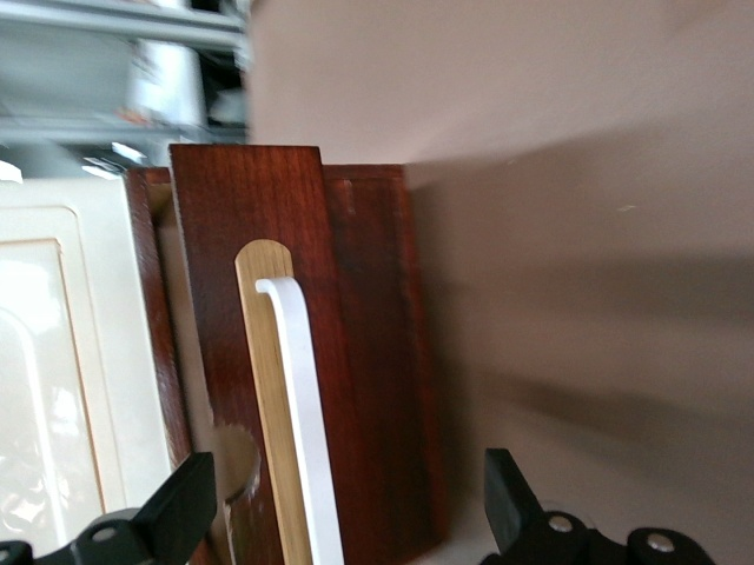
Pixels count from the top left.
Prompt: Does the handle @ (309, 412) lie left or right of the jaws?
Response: Left

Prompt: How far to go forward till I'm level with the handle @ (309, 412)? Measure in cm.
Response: About 4.9 cm

